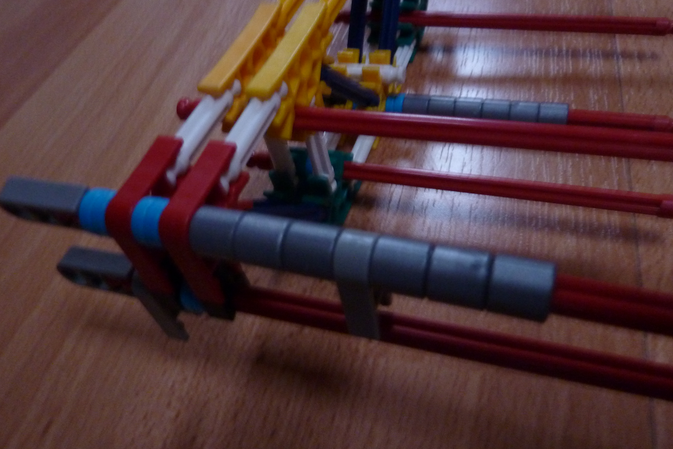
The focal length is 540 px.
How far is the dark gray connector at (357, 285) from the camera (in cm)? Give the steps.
Opposite edges: (353, 229), (356, 335)
True size ≈ 1.8 cm
Apparent size = sqrt((356 - 353)^2 + (335 - 229)^2) = 106 px
Distance = focal length * true size / apparent size = 540 * 1.8 / 106 = 9.2 cm
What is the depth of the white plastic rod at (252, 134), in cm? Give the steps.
Opposite edges: (283, 81), (220, 186)
True size ≈ 2.5 cm
Apparent size = sqrt((283 - 220)^2 + (186 - 81)^2) = 122 px
Distance = focal length * true size / apparent size = 540 * 2.5 / 122 = 11.1 cm
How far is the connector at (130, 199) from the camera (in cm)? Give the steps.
Opposite edges: (160, 136), (152, 292)
True size ≈ 3.2 cm
Apparent size = sqrt((160 - 152)^2 + (292 - 136)^2) = 156 px
Distance = focal length * true size / apparent size = 540 * 3.2 / 156 = 11.1 cm
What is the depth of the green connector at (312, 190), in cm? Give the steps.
Opposite edges: (253, 202), (351, 202)
True size ≈ 3.0 cm
Apparent size = 351 - 253 = 98 px
Distance = focal length * true size / apparent size = 540 * 3.0 / 98 = 16.5 cm
